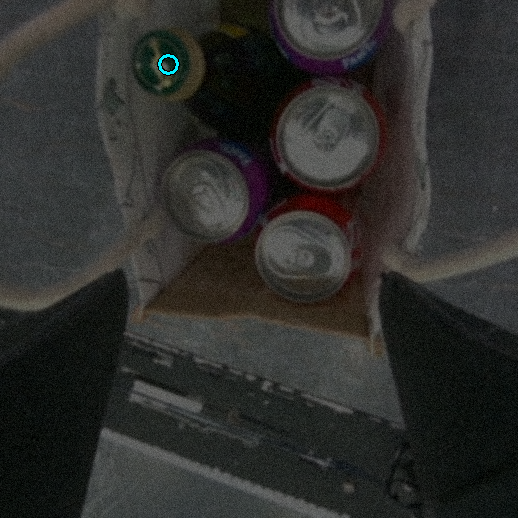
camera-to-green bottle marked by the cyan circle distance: 17.9 cm.
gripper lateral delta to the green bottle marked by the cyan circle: 3.2 cm left.
